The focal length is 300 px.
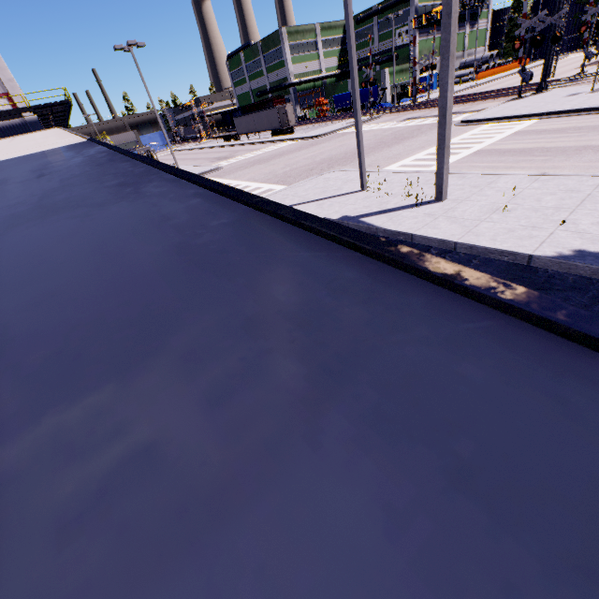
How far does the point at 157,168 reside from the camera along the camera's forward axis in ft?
6.56

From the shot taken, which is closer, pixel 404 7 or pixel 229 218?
pixel 229 218

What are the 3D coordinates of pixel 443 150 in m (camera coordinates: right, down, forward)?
(3.96, -4.12, 8.27)

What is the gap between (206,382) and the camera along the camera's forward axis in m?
0.50

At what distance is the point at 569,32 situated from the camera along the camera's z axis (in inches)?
2598

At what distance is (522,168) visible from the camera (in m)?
10.7

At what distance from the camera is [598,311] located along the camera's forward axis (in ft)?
18.3

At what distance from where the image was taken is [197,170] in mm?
28281

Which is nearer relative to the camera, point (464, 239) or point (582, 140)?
point (464, 239)

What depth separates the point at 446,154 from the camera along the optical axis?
8352mm

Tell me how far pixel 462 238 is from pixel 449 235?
33 cm

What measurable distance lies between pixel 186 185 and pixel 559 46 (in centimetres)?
3375

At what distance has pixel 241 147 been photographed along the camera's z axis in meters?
42.7

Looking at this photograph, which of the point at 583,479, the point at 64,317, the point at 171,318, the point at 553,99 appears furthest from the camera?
the point at 553,99

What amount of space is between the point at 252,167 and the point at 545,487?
89.5 feet

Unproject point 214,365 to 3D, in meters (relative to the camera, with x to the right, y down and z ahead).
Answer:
(-0.15, 0.12, 0.53)

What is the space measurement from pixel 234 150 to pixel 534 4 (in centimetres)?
8518

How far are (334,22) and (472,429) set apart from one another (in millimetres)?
80892

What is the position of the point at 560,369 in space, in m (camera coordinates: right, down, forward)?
(0.37, 0.10, 0.42)

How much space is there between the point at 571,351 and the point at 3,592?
0.76m

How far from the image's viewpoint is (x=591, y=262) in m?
5.22

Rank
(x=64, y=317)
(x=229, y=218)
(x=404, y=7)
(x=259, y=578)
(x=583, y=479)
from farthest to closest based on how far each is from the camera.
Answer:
(x=404, y=7) → (x=229, y=218) → (x=64, y=317) → (x=583, y=479) → (x=259, y=578)

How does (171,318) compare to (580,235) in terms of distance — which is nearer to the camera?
(171,318)
